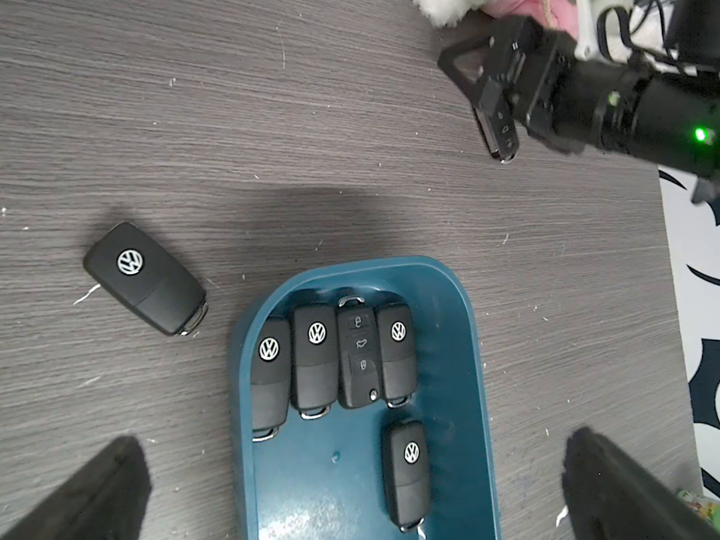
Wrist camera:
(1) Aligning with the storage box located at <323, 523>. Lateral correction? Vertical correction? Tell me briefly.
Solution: I'd say 1.7 cm left and 21.9 cm down.
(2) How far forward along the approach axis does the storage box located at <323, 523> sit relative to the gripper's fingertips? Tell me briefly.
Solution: Still 11.4 cm.
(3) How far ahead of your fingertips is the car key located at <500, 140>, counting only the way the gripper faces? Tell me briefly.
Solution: Something like 27.0 cm.
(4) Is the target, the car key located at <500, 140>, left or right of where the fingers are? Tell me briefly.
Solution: For the car key located at <500, 140>, it's right.
